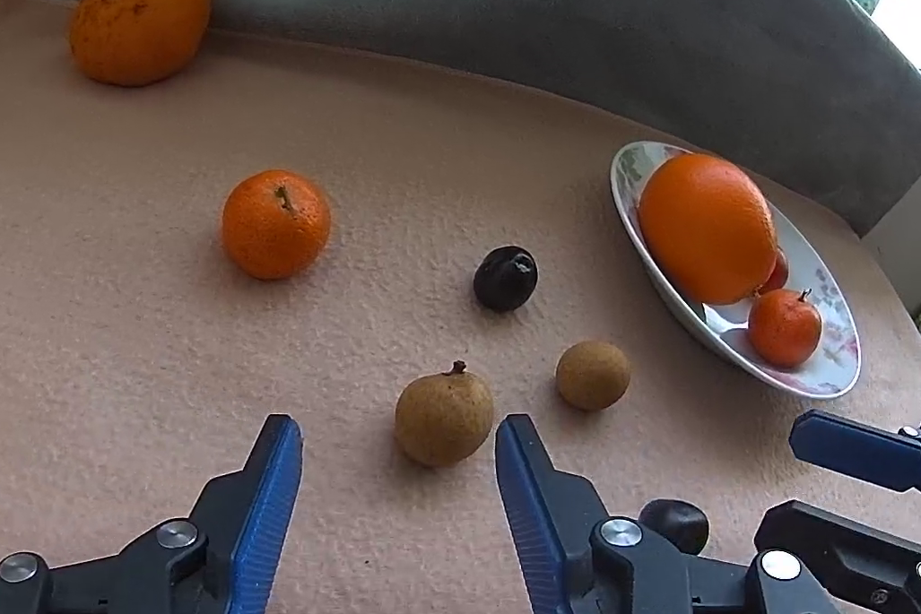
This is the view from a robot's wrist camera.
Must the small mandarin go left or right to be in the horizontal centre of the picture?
right

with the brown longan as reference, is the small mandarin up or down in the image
up

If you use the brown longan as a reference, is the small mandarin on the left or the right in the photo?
left

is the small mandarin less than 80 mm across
yes

